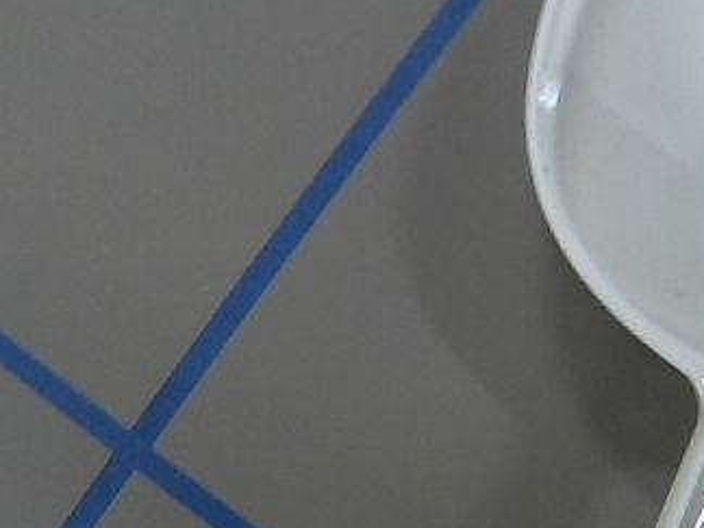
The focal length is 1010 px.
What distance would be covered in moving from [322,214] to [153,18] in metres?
0.084

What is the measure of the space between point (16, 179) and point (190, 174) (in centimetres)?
5.8

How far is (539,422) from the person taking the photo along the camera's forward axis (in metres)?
0.325

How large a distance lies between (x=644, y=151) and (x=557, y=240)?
0.130 ft

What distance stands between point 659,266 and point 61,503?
0.212m

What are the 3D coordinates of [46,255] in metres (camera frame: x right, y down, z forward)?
(-0.101, -0.003, 0.339)

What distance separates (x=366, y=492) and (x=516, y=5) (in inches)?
6.46

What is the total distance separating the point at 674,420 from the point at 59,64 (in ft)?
0.758

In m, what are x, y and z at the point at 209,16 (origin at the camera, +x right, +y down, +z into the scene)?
(-0.046, -0.079, 0.338)

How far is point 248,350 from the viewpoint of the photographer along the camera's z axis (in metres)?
0.332

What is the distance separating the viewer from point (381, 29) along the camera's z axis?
334 millimetres

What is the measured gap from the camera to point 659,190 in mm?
325

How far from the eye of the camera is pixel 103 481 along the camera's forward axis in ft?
1.098

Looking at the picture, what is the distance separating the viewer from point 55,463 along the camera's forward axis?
336 mm

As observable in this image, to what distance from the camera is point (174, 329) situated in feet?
1.097

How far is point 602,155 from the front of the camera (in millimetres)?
327

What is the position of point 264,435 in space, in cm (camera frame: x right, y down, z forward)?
(-2.9, 5.7, 33.1)

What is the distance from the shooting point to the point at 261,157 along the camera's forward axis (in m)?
0.335
